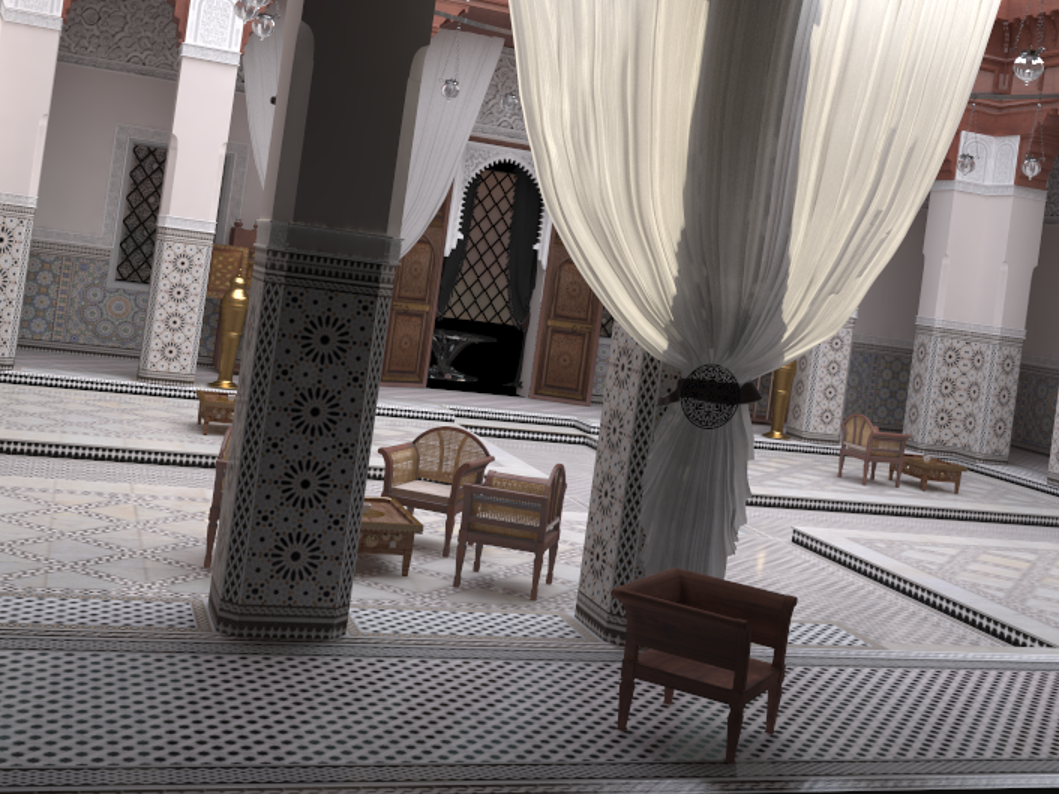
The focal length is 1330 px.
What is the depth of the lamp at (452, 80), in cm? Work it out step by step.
Opposite edges: (454, 21), (450, 100)
Physical span ~ 34.1 cm
Apparent span = sqrt((454 - 450)**2 + (100 - 21)**2) = 79 px
Distance from the camera = focal length * physical span / apparent span = 1330 * 34.1 / 79 = 574.1 cm
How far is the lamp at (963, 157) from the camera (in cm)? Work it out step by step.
Opposite edges: (970, 101), (968, 176)
Physical span ~ 33.1 cm
Apparent span = sqrt((970 - 968)**2 + (176 - 101)**2) = 75 px
Distance from the camera = focal length * physical span / apparent span = 1330 * 33.1 / 75 = 587.0 cm
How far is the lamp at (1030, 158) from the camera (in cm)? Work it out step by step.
Opposite edges: (1039, 93), (1031, 179)
Physical span ~ 37.1 cm
Apparent span = sqrt((1039 - 1031)**2 + (179 - 93)**2) = 86 px
Distance from the camera = focal length * physical span / apparent span = 1330 * 37.1 / 86 = 573.8 cm
